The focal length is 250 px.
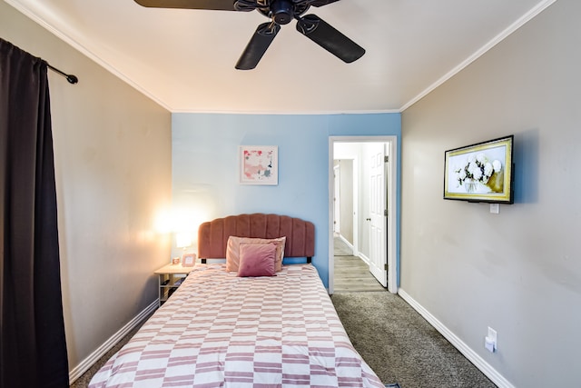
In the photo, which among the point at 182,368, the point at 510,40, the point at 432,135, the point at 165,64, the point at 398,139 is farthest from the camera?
the point at 398,139

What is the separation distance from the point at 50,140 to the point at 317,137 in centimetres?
266

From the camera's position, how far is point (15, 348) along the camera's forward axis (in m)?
1.38

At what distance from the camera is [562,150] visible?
143 centimetres

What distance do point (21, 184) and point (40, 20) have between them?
1.07 m

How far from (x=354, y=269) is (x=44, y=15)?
476 cm

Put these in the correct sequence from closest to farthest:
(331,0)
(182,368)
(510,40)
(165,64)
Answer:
1. (331,0)
2. (182,368)
3. (510,40)
4. (165,64)

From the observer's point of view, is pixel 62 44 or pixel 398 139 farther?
pixel 398 139

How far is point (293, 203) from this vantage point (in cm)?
342

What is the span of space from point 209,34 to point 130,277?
2335 mm

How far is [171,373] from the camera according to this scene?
131 centimetres

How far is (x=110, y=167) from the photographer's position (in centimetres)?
224

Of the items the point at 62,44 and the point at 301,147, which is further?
the point at 301,147

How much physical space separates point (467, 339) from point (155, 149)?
12.0 feet

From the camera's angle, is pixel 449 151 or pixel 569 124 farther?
pixel 449 151

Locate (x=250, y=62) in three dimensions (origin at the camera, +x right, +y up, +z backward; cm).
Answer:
(-26, 84, -161)

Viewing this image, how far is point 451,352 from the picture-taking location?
221 cm

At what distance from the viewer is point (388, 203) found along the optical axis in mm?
3559

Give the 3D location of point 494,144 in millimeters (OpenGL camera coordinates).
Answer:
(1448, 348, -1801)

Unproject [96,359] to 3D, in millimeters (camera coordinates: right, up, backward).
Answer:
(-1595, -1360, -2086)

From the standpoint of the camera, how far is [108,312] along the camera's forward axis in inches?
88.1

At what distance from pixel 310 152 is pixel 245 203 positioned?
43.9 inches

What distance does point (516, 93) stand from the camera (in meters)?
1.72
